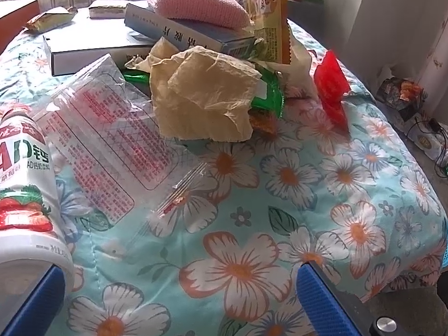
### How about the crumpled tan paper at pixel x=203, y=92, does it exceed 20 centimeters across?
Nope.

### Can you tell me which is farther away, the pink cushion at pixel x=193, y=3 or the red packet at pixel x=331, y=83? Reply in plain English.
Given the pink cushion at pixel x=193, y=3 and the red packet at pixel x=331, y=83, the farther one from the lens is the red packet.

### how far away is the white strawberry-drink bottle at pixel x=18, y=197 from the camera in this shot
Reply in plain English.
Judging by eye, the white strawberry-drink bottle at pixel x=18, y=197 is 15.9 centimeters from the camera.

